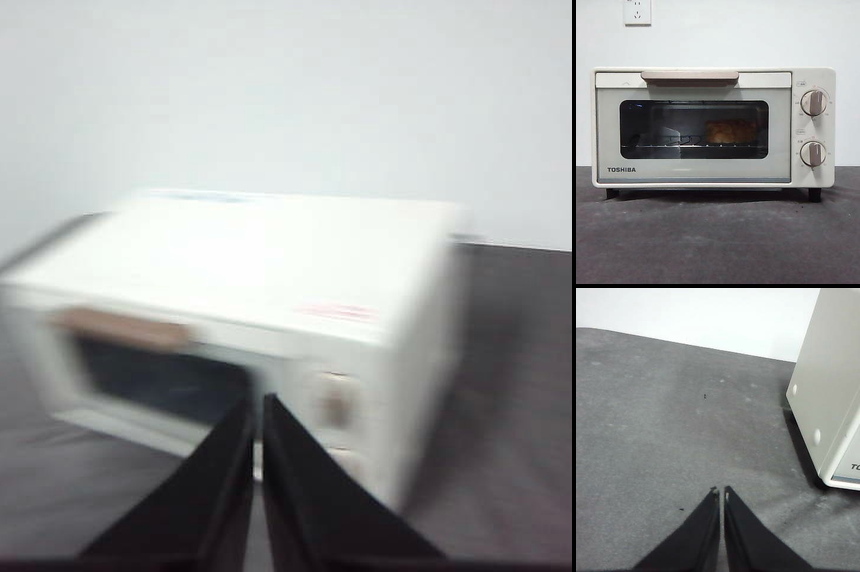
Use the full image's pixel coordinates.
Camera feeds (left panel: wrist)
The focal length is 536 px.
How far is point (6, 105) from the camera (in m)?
1.074
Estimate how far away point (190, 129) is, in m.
0.907
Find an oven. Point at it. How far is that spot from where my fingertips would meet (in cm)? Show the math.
Where the fingertips would meet: pixel (259, 412), depth ≈ 12.3 cm
Oven: pixel (245, 323), depth ≈ 37.6 cm
Forward = object depth - fingertip depth = 37.6 - 12.3 = 25.3 cm
Right of the fingertips ≈ -0.7 cm
Down from the fingertips ≈ -0.2 cm
Total distance = √(forward² + right² + down²) = √(25.3² + (-0.7)² + (-0.2)²) = 25.3 cm
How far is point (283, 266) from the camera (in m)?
0.428
